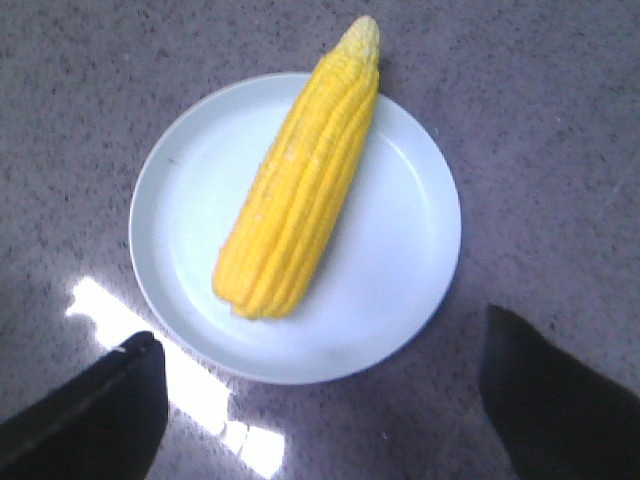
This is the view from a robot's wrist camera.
Operator: Quick one: is the plate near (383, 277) leftward of the tool tip?
[A] Yes
[B] No
Robot: B
Operator: The gripper must shift which way to line up with the corn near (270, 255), left or right?
[A] right
[B] left
Robot: B
Operator: Along the approach axis only, how far from the fingertips to the plate?
[A] 15.8cm
[B] 29.9cm
[C] 107.2cm
[D] 56.6cm
Robot: A
